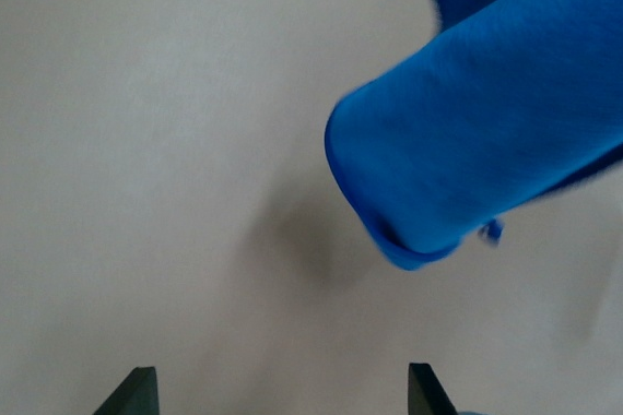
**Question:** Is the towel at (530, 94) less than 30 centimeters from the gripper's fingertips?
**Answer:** yes

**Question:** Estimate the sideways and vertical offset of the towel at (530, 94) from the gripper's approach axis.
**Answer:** 9.4 centimeters to the right, then 10.8 centimeters up

